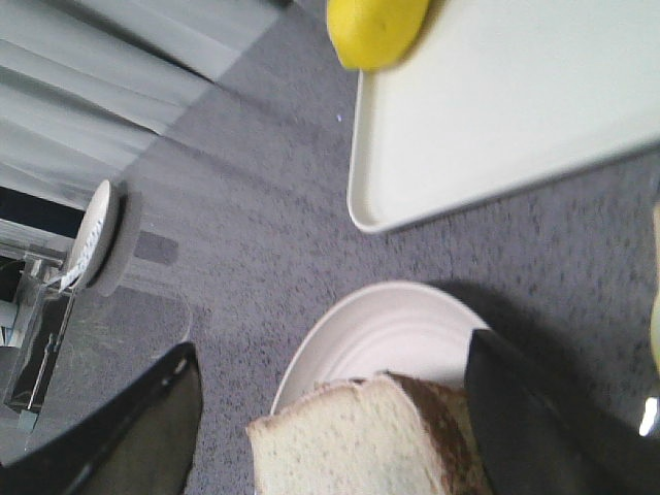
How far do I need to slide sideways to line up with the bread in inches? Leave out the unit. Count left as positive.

-0.8

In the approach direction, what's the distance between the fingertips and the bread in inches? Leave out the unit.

2.3

